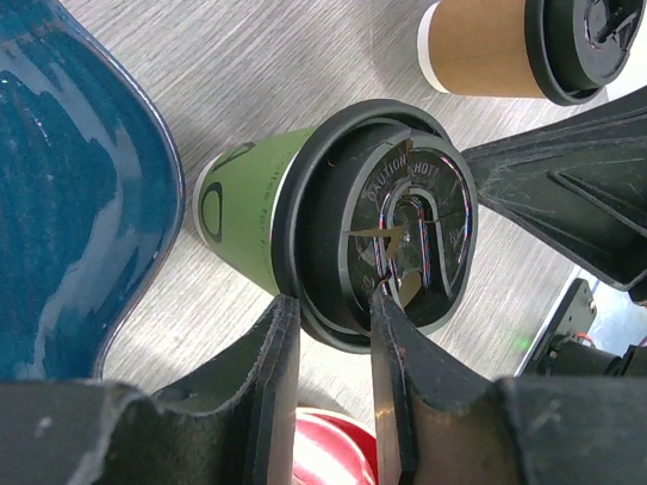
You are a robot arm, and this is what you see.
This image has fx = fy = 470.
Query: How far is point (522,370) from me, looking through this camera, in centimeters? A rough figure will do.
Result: Somewhere near 47 cm.
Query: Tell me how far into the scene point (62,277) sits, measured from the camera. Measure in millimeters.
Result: Close to 191 mm.
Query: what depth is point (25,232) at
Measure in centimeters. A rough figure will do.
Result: I'd estimate 18 cm.
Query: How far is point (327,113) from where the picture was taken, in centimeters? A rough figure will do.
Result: Maybe 28 cm.
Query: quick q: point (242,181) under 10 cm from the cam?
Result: no
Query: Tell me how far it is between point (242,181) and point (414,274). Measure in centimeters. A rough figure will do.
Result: I'd say 7 cm.
